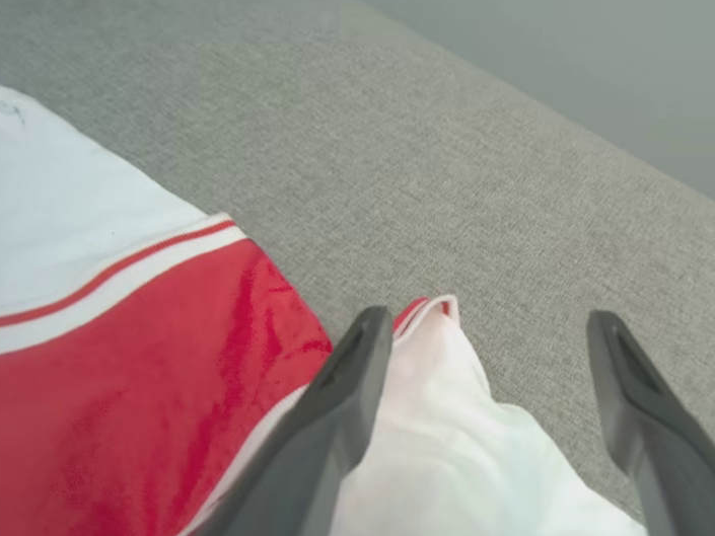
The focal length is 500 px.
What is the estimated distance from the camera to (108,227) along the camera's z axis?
197 millimetres

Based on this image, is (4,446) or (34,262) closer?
(4,446)

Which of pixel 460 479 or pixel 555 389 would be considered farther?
pixel 555 389

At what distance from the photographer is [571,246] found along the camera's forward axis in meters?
0.202

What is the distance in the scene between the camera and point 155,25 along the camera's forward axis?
26.7 centimetres

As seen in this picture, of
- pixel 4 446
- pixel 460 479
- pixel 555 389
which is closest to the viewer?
pixel 460 479

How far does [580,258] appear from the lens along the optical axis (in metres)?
0.198

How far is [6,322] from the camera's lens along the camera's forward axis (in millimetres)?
176

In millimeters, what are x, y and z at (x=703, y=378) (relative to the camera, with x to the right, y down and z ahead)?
(132, 43, 168)

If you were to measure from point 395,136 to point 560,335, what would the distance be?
0.118 metres

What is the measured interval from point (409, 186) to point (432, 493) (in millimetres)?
131

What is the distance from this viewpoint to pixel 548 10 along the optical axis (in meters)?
0.421

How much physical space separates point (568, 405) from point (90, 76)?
0.794ft

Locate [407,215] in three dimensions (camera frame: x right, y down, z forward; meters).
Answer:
(0.021, -0.022, 0.206)

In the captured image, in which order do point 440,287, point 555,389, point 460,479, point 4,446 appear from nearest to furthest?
point 460,479 → point 4,446 → point 555,389 → point 440,287

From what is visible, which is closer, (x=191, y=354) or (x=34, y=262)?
(x=191, y=354)

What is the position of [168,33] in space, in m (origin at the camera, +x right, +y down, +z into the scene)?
(-0.088, -0.112, 0.264)

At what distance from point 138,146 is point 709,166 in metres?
0.441

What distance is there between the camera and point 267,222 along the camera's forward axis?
0.202 metres

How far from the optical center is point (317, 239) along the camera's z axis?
19.8cm

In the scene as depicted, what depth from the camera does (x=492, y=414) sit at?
0.438 ft

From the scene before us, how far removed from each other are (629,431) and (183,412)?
126 mm

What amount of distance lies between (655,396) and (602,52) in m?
0.429
